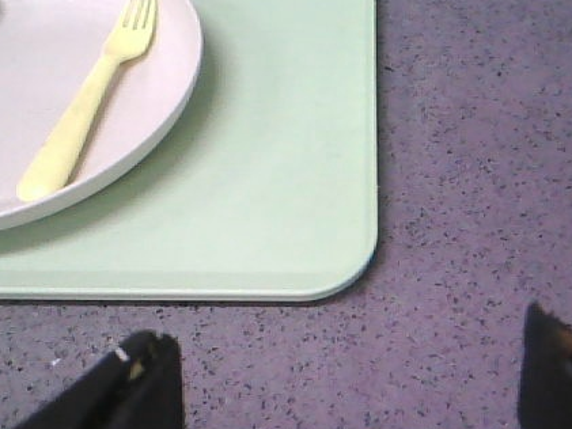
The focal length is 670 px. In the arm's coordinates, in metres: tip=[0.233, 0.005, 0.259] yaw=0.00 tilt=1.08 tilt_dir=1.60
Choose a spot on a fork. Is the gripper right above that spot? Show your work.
Fork: pixel (48, 173)
Spot straight below the gripper: below the image
Offset right in the image ≈ -0.153 m
Offset up in the image ≈ 0.175 m
Image right, in the arm's axes = (cos(yaw), sin(yaw)) = (cos(0.00), sin(0.00)) = (1.000, 0.000)
Image up, in the arm's axes = (-sin(yaw), cos(yaw)) = (0.000, 1.000)
Move = offset right · image right + offset up · image up = -0.153 · (1.000, 0.000) + 0.175 · (0.000, 1.000) = (-0.153, 0.175) m
Goal = tip + move = (0.233, 0.005) + (-0.153, 0.175) = (0.080, 0.180) m
Length of the move = √((-0.153)² + 0.175²) = 0.232 m
Lined up (within 0.02 m)? 0.232 ≥ 0.02, so no
